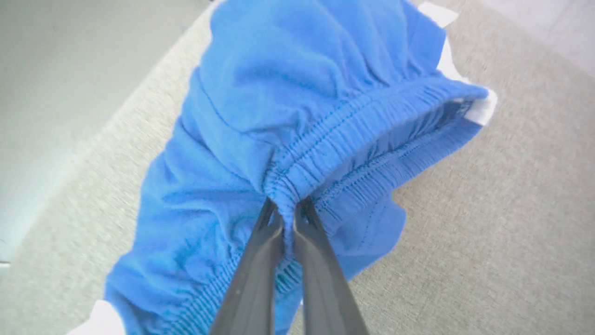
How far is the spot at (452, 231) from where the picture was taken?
15.3 centimetres, roughly.
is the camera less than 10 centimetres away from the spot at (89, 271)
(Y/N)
N
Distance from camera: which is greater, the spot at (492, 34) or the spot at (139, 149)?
The spot at (492, 34), it's more distant.
